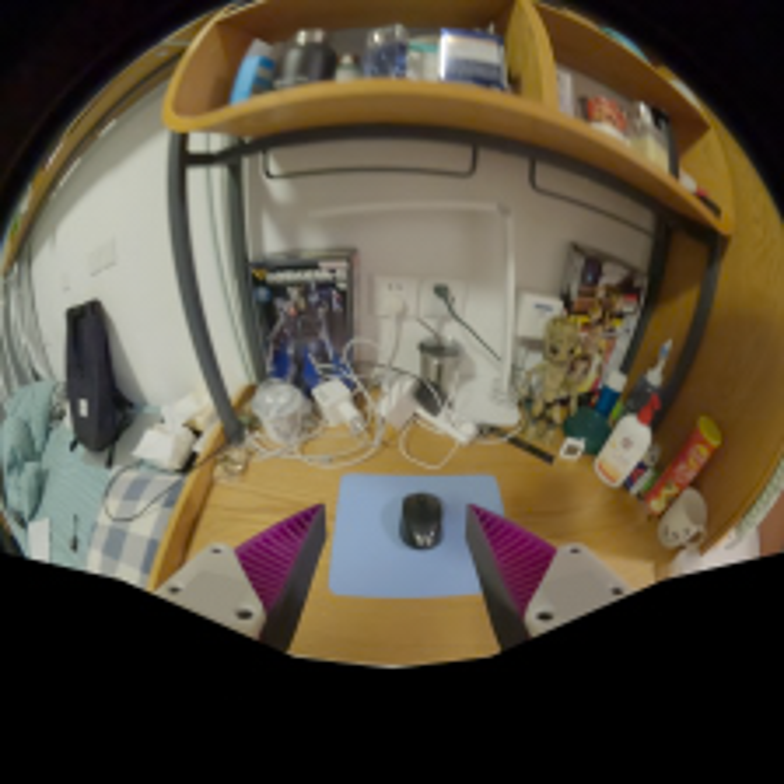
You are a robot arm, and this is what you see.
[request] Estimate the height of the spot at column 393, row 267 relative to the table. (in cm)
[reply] 26.6 centimetres
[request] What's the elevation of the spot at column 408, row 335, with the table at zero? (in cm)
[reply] 12.2 centimetres
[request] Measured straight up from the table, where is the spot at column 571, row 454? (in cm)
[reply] 0.0 centimetres
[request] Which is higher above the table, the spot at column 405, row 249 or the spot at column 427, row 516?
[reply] The spot at column 405, row 249
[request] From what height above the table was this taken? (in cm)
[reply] 43.0 centimetres
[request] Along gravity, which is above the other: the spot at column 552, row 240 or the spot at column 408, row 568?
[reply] The spot at column 552, row 240
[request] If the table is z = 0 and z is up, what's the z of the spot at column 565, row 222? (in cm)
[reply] 40.5 centimetres
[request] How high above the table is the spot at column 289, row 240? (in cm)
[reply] 32.9 centimetres
